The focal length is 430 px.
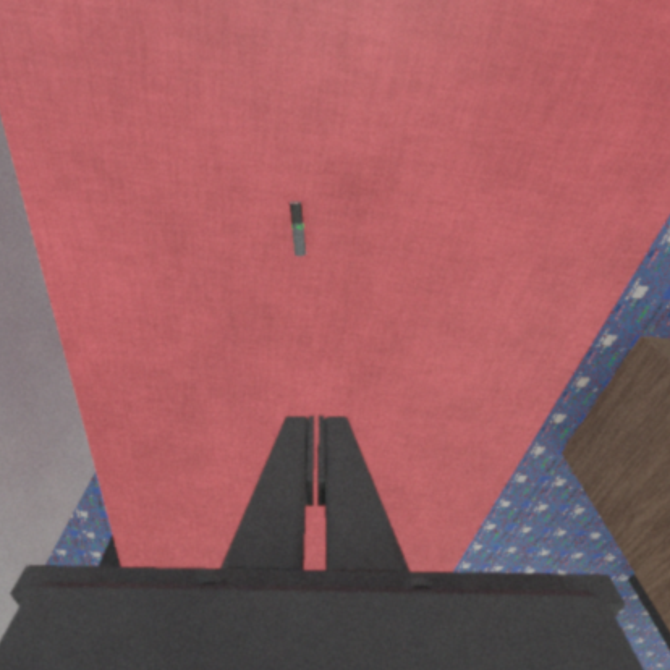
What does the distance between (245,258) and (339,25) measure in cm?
17.8

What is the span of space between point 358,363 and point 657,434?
4.411 ft

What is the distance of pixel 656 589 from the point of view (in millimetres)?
1250

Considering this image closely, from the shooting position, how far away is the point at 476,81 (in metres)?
0.329

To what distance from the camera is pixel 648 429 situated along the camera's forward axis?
54.53 inches

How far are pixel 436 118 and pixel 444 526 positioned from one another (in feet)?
1.693

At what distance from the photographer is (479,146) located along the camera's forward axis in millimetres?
350

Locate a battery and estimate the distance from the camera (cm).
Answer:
(298,227), 36.4 cm

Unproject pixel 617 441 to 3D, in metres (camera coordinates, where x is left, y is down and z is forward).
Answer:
(-0.959, 0.373, 1.495)

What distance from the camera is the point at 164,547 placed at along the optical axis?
2.019 feet

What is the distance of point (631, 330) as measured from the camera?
1.479m

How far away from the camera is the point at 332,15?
0.306 meters

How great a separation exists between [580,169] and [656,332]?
142.2 centimetres

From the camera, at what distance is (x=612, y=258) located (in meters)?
0.401

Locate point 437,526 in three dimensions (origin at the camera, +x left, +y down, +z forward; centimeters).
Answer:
(-14.6, 27.9, 60.3)
